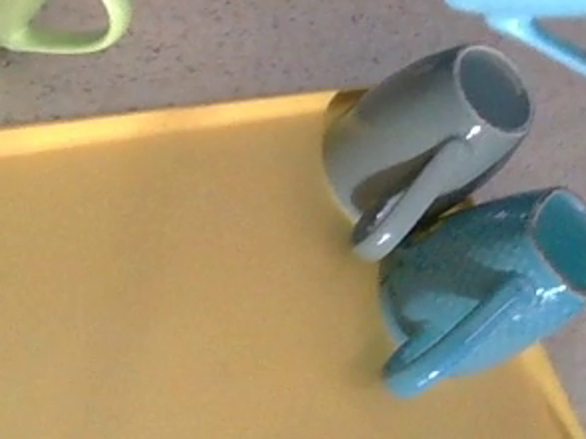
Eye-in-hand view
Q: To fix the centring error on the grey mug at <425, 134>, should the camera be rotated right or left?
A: Right
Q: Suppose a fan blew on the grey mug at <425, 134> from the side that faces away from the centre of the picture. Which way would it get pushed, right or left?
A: Left
